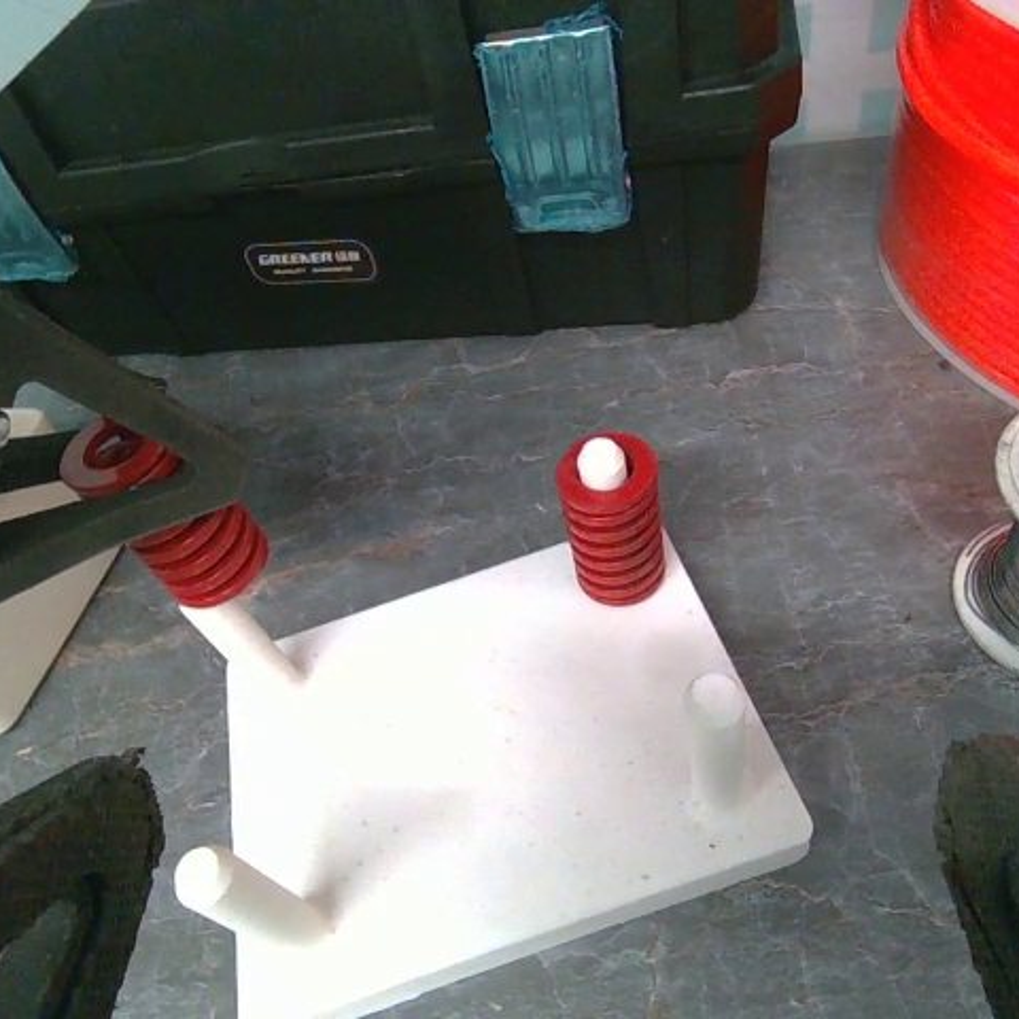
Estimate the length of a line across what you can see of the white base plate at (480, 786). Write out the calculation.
Physical span ≈ 13.0 cm
Edges: (179, 878), (739, 679)
Apparent span = sqrt((739 - 179)^2 + (878 - 679)^2) = 594 px
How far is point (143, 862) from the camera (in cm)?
9.3
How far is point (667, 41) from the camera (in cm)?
25.6
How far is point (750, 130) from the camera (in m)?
0.276
